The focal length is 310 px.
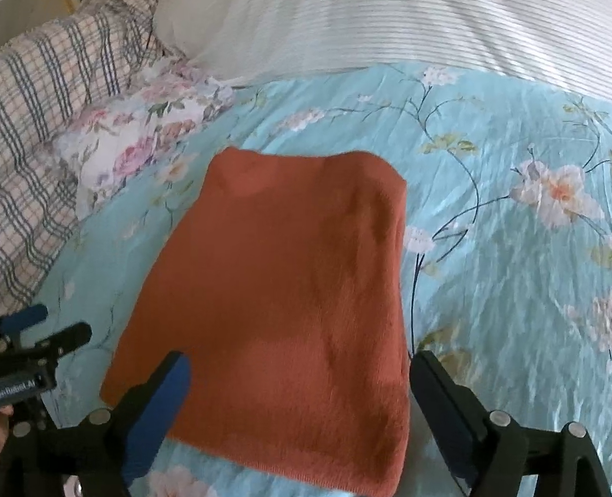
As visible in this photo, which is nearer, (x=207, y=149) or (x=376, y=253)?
(x=376, y=253)

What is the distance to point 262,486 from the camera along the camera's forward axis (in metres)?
0.14

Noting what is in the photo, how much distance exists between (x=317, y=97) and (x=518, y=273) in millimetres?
420

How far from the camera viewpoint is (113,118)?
20.40 inches

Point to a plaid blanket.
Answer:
(12, 111)

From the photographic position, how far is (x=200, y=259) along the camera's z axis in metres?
0.25

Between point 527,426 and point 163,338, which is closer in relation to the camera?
point 527,426

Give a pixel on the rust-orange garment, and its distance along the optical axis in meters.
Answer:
(287, 311), 0.195 meters

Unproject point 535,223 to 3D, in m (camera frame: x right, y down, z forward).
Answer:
(0.210, -0.027, 0.224)

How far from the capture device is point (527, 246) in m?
0.21

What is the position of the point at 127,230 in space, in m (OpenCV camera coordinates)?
(-0.270, -0.032, 0.413)

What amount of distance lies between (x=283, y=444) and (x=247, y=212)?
0.684ft

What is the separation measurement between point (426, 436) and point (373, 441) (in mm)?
38

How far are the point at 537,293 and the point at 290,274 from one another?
18.4 centimetres

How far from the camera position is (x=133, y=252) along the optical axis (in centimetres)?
36.4

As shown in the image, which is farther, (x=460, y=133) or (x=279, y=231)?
(x=460, y=133)

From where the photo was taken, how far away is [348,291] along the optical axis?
0.19m

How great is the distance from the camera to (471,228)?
9.84 inches

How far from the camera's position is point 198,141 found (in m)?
0.54
